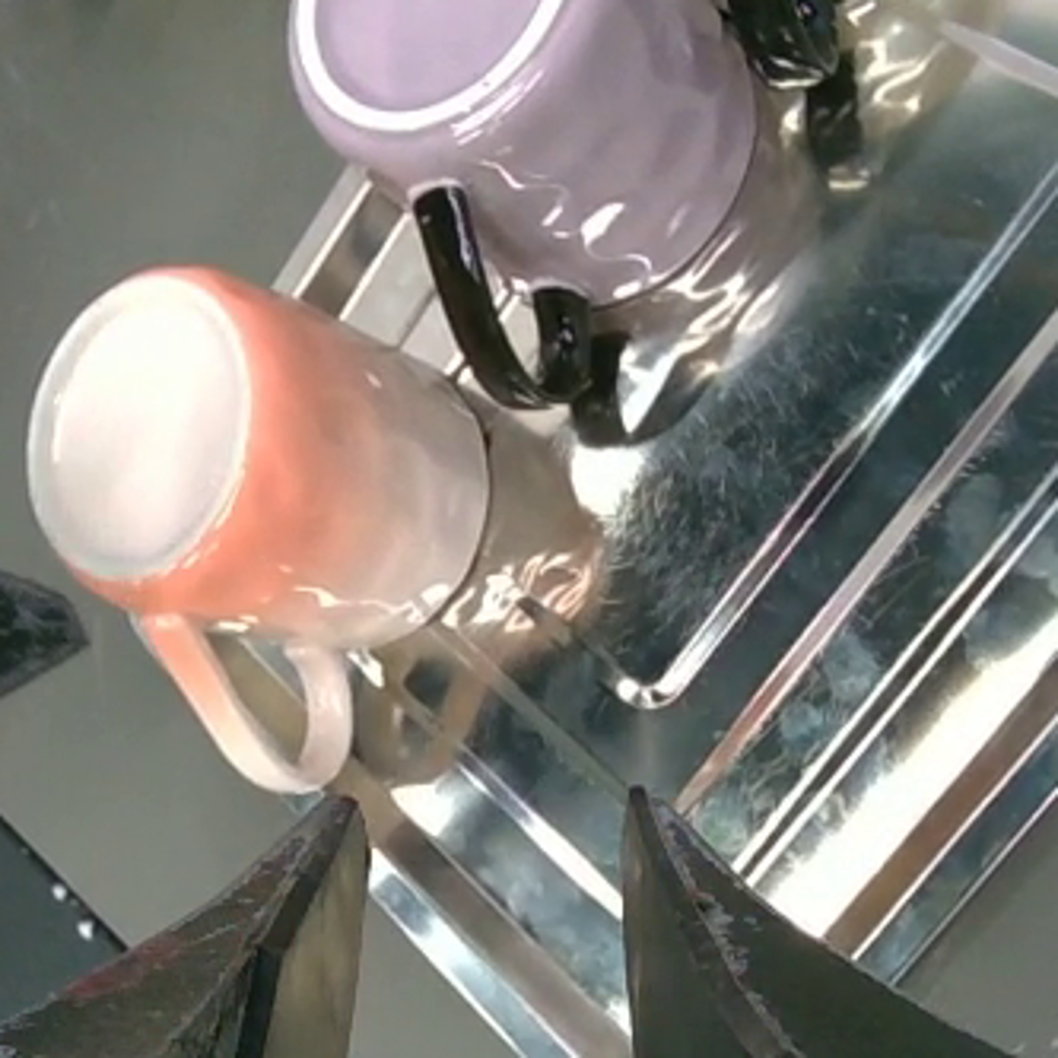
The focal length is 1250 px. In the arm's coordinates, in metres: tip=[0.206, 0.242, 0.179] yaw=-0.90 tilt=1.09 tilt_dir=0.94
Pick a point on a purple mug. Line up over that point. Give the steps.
Purple mug: at (525, 58)
Where the gripper would land: (820, 835)
Offset right in the picture ≈ -0.031 m
Offset up in the picture ≈ 0.154 m
Picture right, in the arm's axes = (cos(yaw), sin(yaw)) = (cos(-0.90), sin(-0.90)) = (0.622, -0.783)
Picture up, in the arm's axes = (-sin(yaw), cos(yaw)) = (0.783, 0.622)
Move = offset right · picture right + offset up · picture up = -0.031 · (0.622, -0.783) + 0.154 · (0.783, 0.622) = (0.101, 0.120) m
New position = tip + move = (0.206, 0.242) + (0.101, 0.120) = (0.307, 0.362) m
Distance to move = √(0.101² + 0.120²) = 0.157 m
Lined up before moving (within 0.02 m)? 0.157 ≥ 0.02, so no
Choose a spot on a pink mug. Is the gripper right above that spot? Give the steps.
Pink mug: at (255, 471)
Where the gripper would land: (820, 835)
Offset right in the picture ≈ -0.099 m
Offset up in the picture ≈ 0.078 m
Picture right, in the arm's axes = (cos(yaw), sin(yaw)) = (cos(-0.90), sin(-0.90)) = (0.622, -0.783)
Picture up, in the arm's axes = (-sin(yaw), cos(yaw)) = (0.783, 0.622)
Move = offset right · picture right + offset up · picture up = -0.099 · (0.622, -0.783) + 0.078 · (0.783, 0.622) = (-0.001, 0.126) m
New position = tip + move = (0.206, 0.242) + (-0.001, 0.126) = (0.205, 0.368) m
Distance to move = √((-0.001)² + 0.126²) = 0.126 m
Lined up (within 0.02 m)? 0.126 ≥ 0.02, so no
